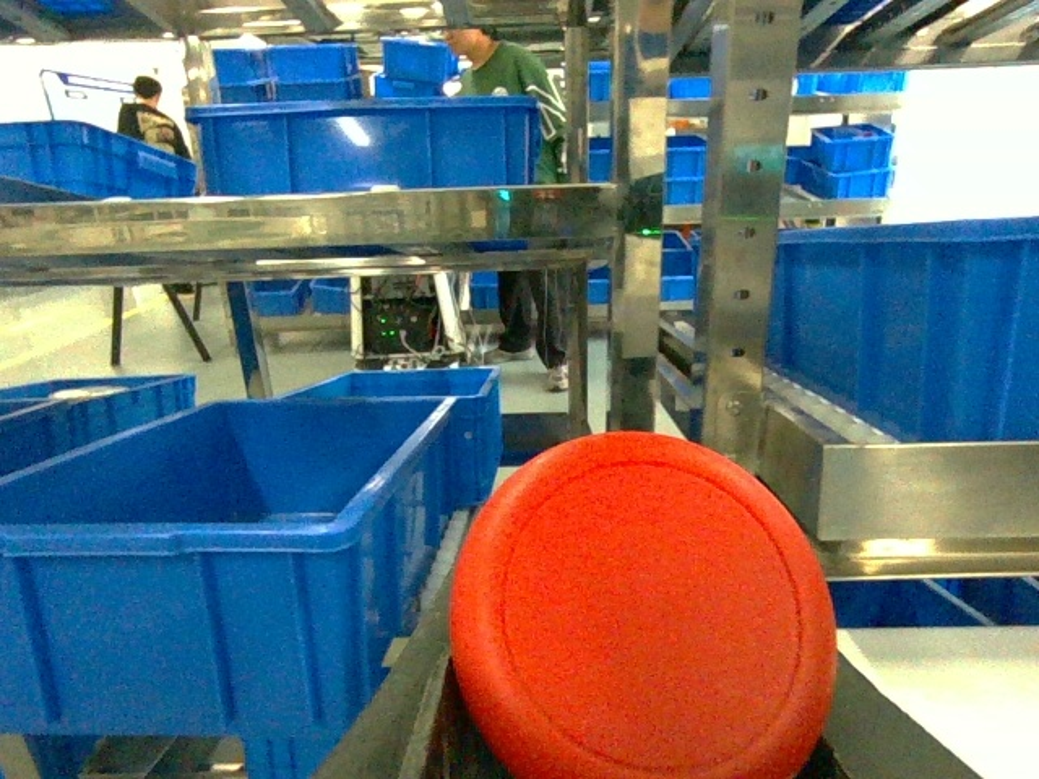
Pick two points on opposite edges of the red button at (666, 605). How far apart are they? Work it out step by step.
Actual size ~ 3.9 cm
Endpoints: (450, 605), (832, 605)
Apparent size = 832 - 450 = 382 px
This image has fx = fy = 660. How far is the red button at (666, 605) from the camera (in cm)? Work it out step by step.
Depth = focal length * actual size / apparent size = 660 * 3.9 / 382 = 6.7 cm
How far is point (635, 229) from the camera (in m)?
0.514
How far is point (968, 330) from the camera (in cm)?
44.1
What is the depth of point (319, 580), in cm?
44.5
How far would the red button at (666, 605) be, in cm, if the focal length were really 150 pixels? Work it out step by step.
Depth = focal length * actual size / apparent size = 150 * 3.9 / 382 = 1.5 cm
